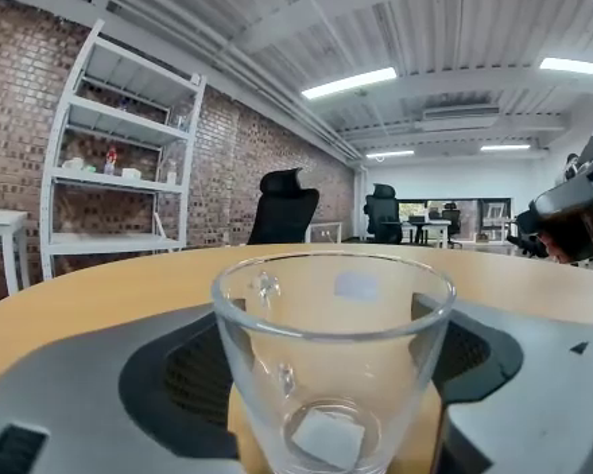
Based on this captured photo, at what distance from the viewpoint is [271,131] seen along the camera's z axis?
3.021 m

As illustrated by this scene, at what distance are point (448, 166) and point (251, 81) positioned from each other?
491.0cm

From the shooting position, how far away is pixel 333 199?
5.034 m

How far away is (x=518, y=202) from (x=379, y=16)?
5.457m

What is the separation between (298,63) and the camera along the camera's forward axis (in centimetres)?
221.3

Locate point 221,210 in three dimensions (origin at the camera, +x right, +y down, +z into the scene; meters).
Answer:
(-0.931, -0.305, 2.511)

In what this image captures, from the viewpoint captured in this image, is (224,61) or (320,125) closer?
(224,61)

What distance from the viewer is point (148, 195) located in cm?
178.3

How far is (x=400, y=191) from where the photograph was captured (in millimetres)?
4881

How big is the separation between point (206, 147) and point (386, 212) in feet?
7.177

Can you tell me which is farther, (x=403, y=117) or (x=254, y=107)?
(x=403, y=117)

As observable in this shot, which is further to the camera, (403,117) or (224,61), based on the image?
(403,117)

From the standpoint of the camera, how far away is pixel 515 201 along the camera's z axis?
3368 millimetres

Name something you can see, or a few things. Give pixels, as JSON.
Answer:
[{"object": "clear glass", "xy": [333, 381]}]

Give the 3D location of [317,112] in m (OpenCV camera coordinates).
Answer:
(0.313, -2.154, 3.108)

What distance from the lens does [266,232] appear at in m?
1.204

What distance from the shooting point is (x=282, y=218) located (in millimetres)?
1137

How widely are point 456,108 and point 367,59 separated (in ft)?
6.155
